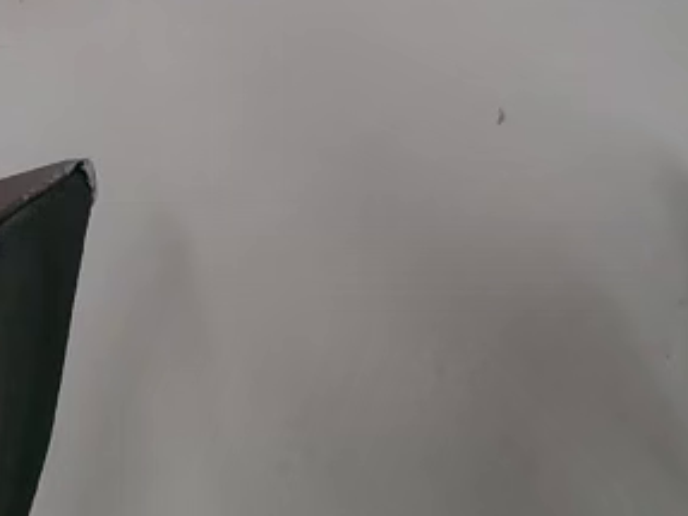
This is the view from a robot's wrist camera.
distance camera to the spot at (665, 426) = 4.3in
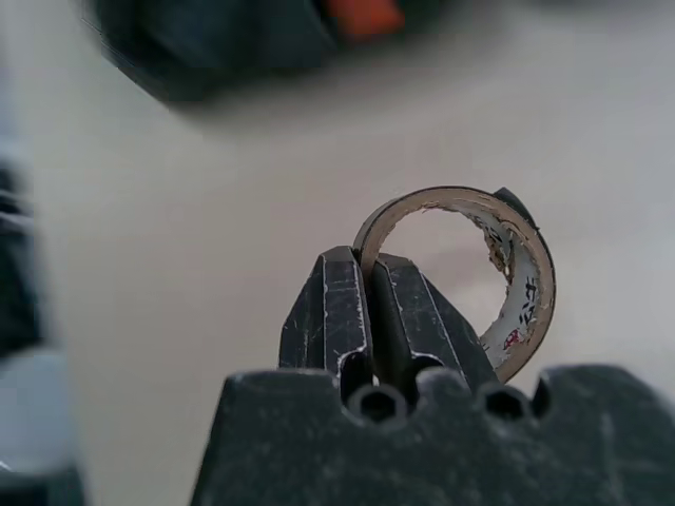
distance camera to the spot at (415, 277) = 3.2in
